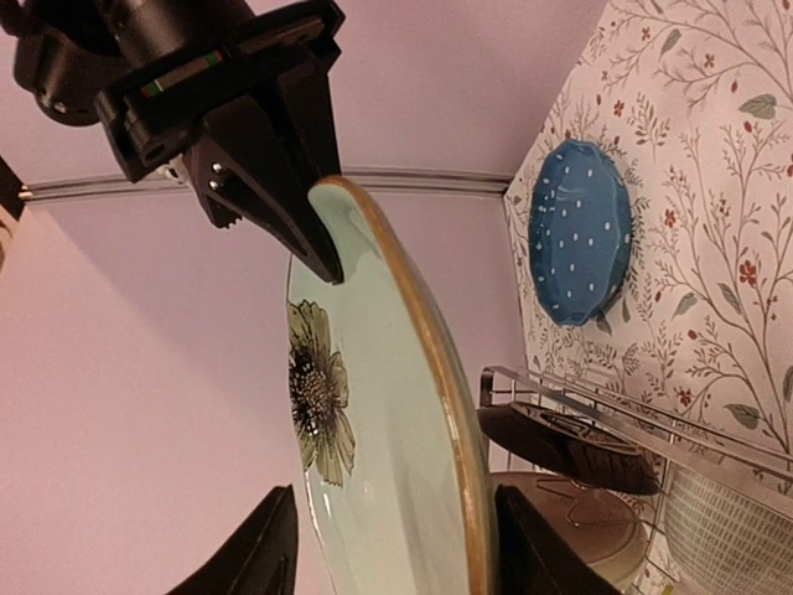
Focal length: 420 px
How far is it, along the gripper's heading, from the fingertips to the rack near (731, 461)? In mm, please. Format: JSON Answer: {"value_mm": 72}
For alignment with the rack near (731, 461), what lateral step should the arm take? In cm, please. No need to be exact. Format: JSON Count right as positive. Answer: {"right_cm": 22}
